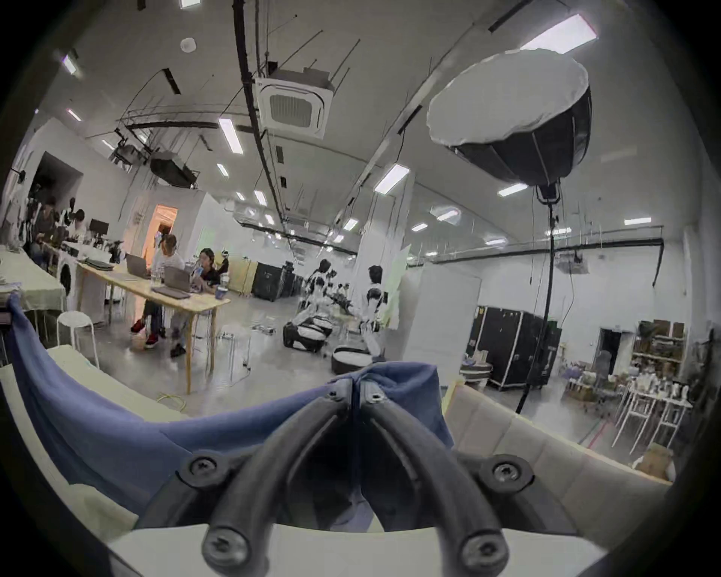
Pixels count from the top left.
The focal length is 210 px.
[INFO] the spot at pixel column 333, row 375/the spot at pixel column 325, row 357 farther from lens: spot at pixel column 325, row 357
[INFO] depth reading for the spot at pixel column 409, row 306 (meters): 3.05
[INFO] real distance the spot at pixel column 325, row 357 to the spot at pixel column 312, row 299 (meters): 0.94
